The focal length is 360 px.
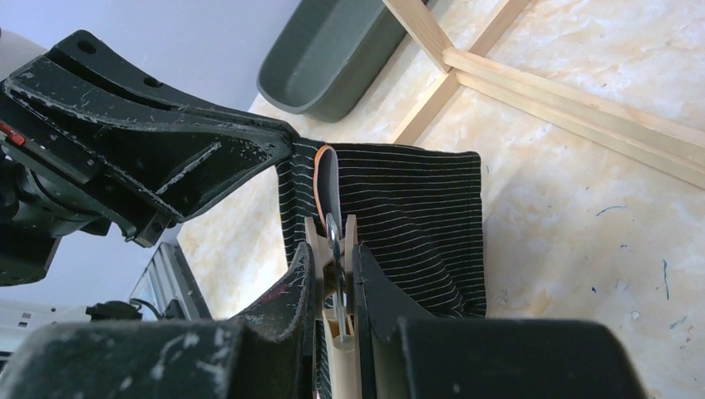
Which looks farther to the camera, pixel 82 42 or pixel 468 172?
pixel 468 172

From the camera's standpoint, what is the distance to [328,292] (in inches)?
5.16

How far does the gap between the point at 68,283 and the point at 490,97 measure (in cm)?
87.0

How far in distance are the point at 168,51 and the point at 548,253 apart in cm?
73.5

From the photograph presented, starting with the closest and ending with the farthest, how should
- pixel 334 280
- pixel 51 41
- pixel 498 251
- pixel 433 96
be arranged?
pixel 334 280 < pixel 498 251 < pixel 433 96 < pixel 51 41

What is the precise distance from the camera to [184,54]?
2.323ft

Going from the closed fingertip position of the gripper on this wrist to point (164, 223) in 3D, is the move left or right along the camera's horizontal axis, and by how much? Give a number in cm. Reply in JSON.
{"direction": "left", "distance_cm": 10.3}

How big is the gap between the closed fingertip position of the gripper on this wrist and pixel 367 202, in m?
0.058

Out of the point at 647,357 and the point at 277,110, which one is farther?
the point at 277,110

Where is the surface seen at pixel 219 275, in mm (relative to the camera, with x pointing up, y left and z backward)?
(-122, 221, -592)

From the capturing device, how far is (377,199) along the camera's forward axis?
0.679 ft

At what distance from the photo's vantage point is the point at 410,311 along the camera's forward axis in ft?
0.268

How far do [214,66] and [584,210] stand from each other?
2.383 feet

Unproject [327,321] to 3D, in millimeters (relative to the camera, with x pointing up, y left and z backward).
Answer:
(-45, 9, -136)

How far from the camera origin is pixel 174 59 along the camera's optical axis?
0.701 m

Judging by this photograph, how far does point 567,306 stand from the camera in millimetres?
249

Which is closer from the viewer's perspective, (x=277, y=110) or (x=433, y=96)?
(x=433, y=96)

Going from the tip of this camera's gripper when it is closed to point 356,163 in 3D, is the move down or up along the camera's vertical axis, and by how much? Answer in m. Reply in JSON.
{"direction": "up", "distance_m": 0.042}

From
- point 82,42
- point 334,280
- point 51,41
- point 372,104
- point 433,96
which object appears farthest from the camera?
point 51,41

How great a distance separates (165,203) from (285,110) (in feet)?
1.129

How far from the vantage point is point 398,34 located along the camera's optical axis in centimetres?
47.6

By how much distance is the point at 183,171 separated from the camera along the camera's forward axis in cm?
18.7

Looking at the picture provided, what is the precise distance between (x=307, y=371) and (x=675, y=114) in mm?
310

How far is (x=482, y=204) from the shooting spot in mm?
321

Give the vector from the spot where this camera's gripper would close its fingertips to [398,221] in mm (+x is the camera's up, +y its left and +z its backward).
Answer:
(9, -31, -66)

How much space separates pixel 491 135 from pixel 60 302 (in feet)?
2.915

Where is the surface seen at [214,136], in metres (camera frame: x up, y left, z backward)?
(0.032, 0.069, -0.177)
